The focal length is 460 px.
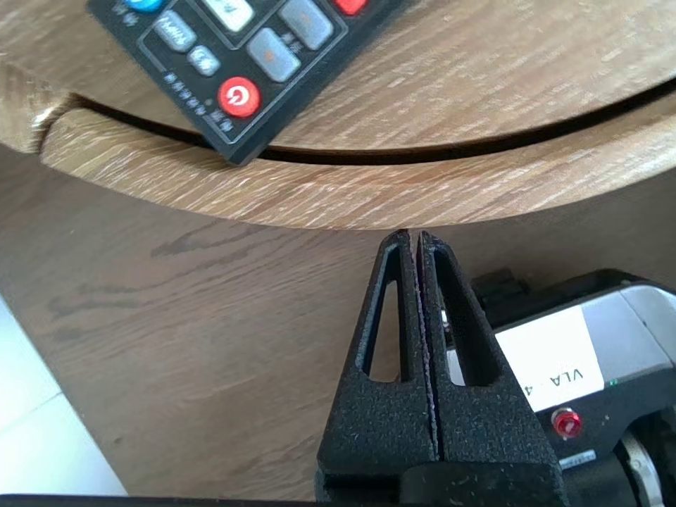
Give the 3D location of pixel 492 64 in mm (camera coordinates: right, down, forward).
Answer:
(44, -54, 126)

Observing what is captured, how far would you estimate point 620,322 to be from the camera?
17.94 inches

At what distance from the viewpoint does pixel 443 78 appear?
12.8 centimetres

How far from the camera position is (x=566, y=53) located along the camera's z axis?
0.122 meters

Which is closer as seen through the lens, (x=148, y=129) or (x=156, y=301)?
(x=148, y=129)

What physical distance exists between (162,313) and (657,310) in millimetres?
752

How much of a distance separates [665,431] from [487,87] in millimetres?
651

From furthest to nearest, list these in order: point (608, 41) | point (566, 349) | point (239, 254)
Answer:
point (239, 254), point (566, 349), point (608, 41)

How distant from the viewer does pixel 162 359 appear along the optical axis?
84.6 centimetres

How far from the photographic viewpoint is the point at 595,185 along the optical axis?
0.121 metres

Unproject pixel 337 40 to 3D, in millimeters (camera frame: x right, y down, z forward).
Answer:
(0, -52, 112)

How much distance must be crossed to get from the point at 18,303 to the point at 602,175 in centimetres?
99.1

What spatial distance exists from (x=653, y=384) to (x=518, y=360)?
15.2 centimetres

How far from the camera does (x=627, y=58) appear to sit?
120 millimetres

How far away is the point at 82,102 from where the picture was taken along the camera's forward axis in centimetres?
13.3

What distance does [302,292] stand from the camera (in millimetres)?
794

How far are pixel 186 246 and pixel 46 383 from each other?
37.0cm

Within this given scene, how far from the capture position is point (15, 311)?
0.866m

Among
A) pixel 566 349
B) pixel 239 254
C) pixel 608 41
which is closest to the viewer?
pixel 608 41

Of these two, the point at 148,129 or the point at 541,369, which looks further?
the point at 541,369

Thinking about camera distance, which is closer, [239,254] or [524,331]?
[524,331]

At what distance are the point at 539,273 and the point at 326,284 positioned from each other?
14.23 inches

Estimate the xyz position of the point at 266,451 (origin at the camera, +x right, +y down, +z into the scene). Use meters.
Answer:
(-0.131, 0.365, 0.847)
